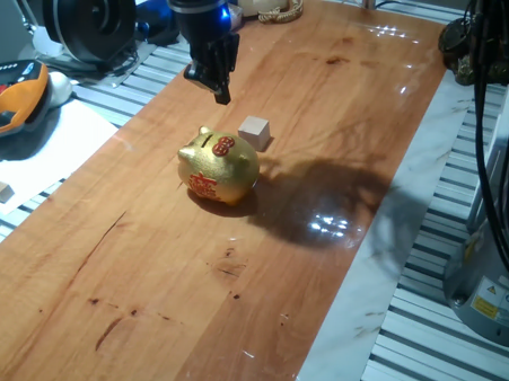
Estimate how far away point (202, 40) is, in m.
0.725
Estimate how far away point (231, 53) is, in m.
0.812
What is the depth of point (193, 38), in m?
0.726
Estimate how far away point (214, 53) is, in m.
0.754
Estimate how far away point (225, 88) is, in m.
0.831
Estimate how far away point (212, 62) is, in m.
0.769
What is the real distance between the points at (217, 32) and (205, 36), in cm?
1.7
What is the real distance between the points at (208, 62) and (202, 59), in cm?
1.5
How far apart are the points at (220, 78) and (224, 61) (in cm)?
2.6
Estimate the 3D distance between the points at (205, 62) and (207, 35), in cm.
4.6
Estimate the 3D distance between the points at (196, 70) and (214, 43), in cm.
5.4
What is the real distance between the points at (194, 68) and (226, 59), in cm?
6.5
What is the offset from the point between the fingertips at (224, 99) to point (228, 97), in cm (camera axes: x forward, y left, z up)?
-0.3, -0.8, 0.3
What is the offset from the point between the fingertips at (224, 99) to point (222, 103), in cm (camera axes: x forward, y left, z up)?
-0.9, 0.1, -0.7
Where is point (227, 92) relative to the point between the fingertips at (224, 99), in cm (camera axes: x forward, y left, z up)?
-1.0, -0.7, 0.9
